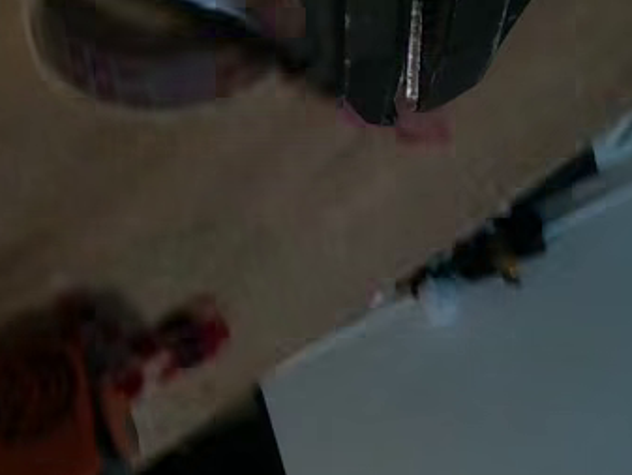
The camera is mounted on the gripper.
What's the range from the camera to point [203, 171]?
It's roughly 30.3 cm from the lens.

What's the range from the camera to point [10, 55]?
It's roughly 21.9 cm from the lens.

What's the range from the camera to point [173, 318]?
It's roughly 41.2 cm from the lens.

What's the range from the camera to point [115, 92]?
It's roughly 22.8 cm from the lens.

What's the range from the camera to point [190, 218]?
It's roughly 33.1 cm from the lens.

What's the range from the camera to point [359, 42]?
It's roughly 8.3 cm from the lens.

